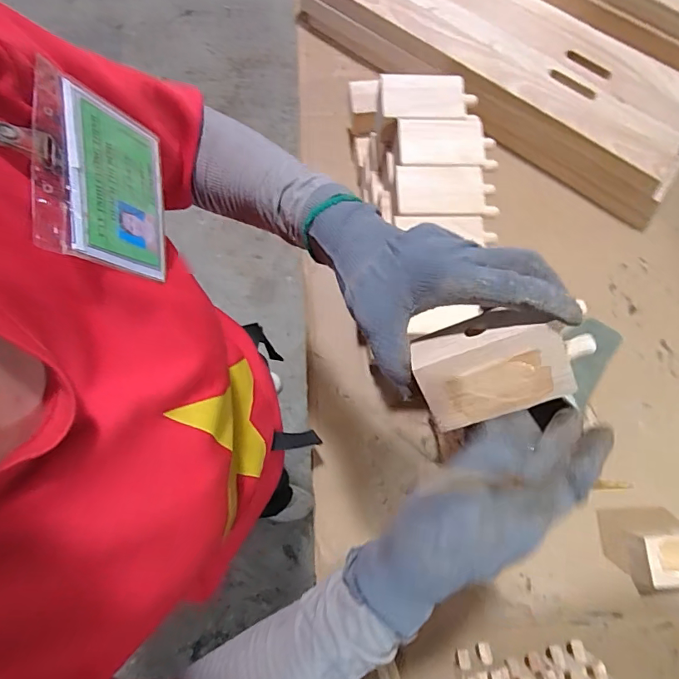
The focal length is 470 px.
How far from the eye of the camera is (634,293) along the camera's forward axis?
633 mm

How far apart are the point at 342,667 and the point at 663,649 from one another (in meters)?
0.484

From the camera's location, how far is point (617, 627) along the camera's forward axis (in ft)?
1.737

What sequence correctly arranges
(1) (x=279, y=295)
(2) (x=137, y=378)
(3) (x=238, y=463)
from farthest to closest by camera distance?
(1) (x=279, y=295)
(3) (x=238, y=463)
(2) (x=137, y=378)

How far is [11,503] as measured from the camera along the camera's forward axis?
202mm

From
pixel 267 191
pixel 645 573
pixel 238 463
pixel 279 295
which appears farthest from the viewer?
pixel 279 295

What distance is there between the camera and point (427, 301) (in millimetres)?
268

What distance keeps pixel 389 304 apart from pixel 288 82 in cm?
167.7

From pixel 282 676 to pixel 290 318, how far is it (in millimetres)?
1191

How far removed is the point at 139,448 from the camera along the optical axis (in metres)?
0.259

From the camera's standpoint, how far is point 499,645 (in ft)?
1.710

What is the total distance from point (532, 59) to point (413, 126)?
29.3 centimetres

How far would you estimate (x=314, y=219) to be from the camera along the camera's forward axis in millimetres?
305

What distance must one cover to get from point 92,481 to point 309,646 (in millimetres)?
153

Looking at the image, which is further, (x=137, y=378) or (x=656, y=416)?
(x=656, y=416)

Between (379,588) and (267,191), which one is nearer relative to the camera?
(379,588)

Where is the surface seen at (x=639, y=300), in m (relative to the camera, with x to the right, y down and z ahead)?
(0.406, -0.052, 0.631)

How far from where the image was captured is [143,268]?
0.888 ft

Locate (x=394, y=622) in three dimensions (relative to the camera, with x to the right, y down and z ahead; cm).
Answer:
(2.9, 14.7, 24.2)

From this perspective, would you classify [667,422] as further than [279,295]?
No

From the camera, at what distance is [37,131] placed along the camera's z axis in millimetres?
222

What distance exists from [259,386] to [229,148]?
219 millimetres

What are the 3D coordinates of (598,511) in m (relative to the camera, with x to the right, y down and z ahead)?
(0.316, 0.209, 0.568)
